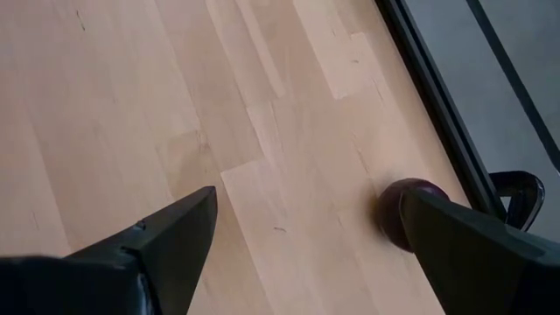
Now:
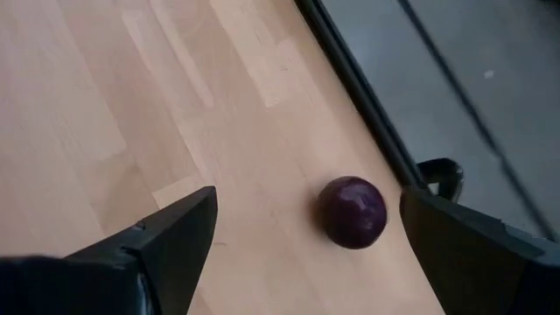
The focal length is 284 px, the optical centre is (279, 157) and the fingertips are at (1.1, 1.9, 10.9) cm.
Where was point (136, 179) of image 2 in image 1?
[206, 158]
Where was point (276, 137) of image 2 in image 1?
[342, 130]
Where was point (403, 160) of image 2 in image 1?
[474, 168]
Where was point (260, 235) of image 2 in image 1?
[317, 227]
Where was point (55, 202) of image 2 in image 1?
[135, 170]
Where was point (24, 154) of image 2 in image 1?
[112, 123]
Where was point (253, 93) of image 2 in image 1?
[322, 84]
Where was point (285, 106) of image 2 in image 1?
[353, 99]
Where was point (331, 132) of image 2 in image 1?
[397, 130]
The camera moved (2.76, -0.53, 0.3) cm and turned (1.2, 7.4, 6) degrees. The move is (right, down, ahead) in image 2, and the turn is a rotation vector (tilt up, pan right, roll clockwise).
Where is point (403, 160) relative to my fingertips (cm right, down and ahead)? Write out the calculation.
In image 1: (474, 168)
Lens distortion: small
Corrected for the turn = (474, 168) rotated by (-1.2, -7.4, -6) degrees = (425, 156)
Disparity in x = 425 - 403 = 22 px
Pixels from centre = 425 - 279 = 146 px
Depth = (focal length × move right - pixels from centre × move ahead) / disparity = (284 × 2.76 - 146 × 0.3) / 22 = (783.84 - 43.8) / 22 = 740.04 / 22 = 33.6 cm
Right of the camera = (x - centre x) × depth / focal length = (403 - 279) × 33.6 / 284 = 14.7 cm
Down from the camera = (y - centre y) × depth / focal length = (160 - 157) × 33.6 / 284 = 0.4 cm
Offset = (right, down, depth) - fingertips = (14.7, 0.4, 33.6) - (1.1, 1.9, 10.9) = (13.6, -1.5, 22.7) cm
Would the fingertips close on that exact spot? no
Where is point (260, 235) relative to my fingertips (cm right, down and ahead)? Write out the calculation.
In image 1: (317, 227)
Lens distortion: small
Corrected for the turn = (317, 227) rotated by (-1.2, -7.4, -6) degrees = (288, 230)
Disparity in x = 288 - 260 = 28 px
Pixels from centre = 288 - 279 = 9 px
Depth = (focal length × move right - pixels from centre × move ahead) / disparity = (284 × 2.76 - 9 × 0.3) / 28 = (783.84 - 2.7) / 28 = 781.14 / 28 = 27.9 cm
Right of the camera = (x - centre x) × depth / focal length = (260 - 279) × 27.9 / 284 = -1.9 cm
Down from the camera = (y - centre y) × depth / focal length = (235 - 157) × 27.9 / 284 = 7.7 cm
Offset = (right, down, depth) - fingertips = (-1.9, 7.7, 27.9) - (1.1, 1.9, 10.9) = (-3.0, 5.8, 17.0) cm
Would the fingertips close on that exact spot? no
